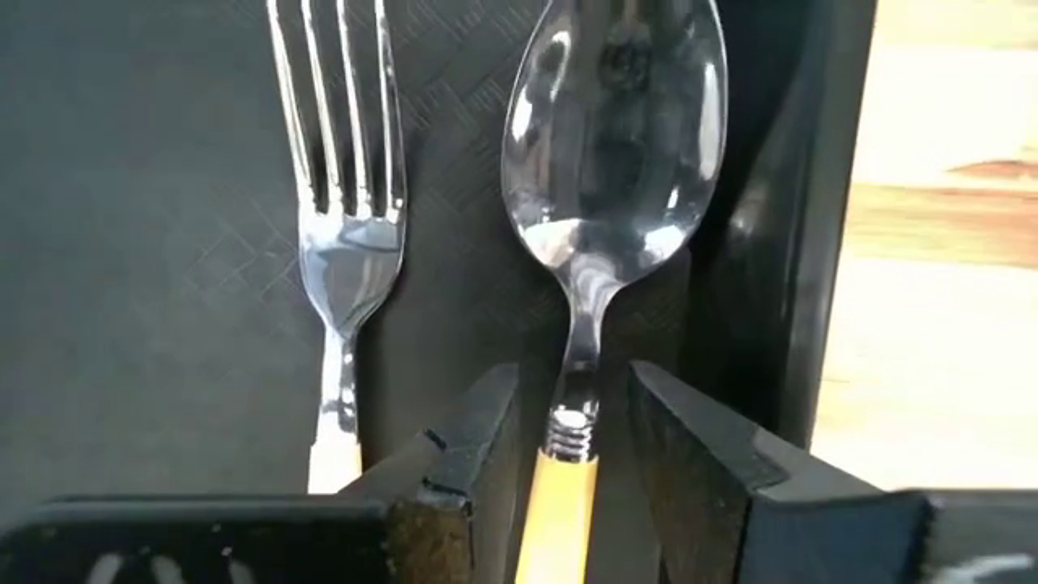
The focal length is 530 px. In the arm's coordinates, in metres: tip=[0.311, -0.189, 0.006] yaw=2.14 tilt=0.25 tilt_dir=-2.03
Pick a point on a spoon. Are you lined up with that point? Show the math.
Spoon: pixel (609, 148)
Where the gripper would land: (578, 383)
Error right in the picture ≈ 0.005 m
Error up in the picture ≈ 0.047 m
Picture right, in the arm's axes = (cos(yaw), sin(yaw)) = (cos(2.14), sin(2.14)) = (-0.539, 0.842)
Picture up, in the arm's axes = (-sin(yaw), cos(yaw)) = (-0.842, -0.539)
Move = error right × picture right + error up × picture up = 0.005 × (-0.539, 0.842) + 0.047 × (-0.842, -0.539) = (-0.042, -0.021) m
Target = tip + move = (0.311, -0.189) + (-0.042, -0.021) = (0.269, -0.210) m
Distance to move = √((-0.042)² + (-0.021)²) = 0.047 m
Lined up (within 0.02 m)? 0.047 ≥ 0.02, so no
